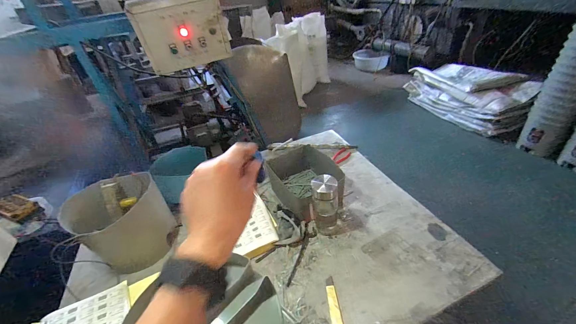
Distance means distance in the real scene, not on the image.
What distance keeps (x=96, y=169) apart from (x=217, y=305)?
160.0 centimetres

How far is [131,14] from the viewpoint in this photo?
1.138m

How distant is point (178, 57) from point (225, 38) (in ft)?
0.873

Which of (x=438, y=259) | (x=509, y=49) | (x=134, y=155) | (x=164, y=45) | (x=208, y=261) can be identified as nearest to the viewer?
(x=208, y=261)

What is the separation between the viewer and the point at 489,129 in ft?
6.703

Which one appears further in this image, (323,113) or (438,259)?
(323,113)

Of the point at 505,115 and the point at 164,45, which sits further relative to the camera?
the point at 505,115

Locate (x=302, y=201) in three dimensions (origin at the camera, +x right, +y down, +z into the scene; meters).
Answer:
(0.043, 0.116, 0.736)

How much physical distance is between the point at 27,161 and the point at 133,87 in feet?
3.189

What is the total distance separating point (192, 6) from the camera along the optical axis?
1175 mm

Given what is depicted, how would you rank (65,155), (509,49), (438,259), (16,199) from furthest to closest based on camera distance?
(509,49) → (65,155) → (16,199) → (438,259)

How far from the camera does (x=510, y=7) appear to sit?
192.1cm

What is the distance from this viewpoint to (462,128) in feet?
7.574

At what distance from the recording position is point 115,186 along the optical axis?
751mm

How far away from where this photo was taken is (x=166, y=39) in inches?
49.28

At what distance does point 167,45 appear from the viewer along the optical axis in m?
1.277

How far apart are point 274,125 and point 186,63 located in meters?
0.752

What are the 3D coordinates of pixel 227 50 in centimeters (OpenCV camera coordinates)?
(-33.3, -61.0, 137.4)

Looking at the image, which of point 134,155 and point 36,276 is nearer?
point 36,276

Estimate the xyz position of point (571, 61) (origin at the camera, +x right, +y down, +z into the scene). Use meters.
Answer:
(1.720, -0.609, 1.518)

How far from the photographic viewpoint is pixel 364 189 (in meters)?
0.879

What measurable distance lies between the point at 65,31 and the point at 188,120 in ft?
3.182

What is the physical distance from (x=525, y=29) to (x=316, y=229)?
2.378 meters
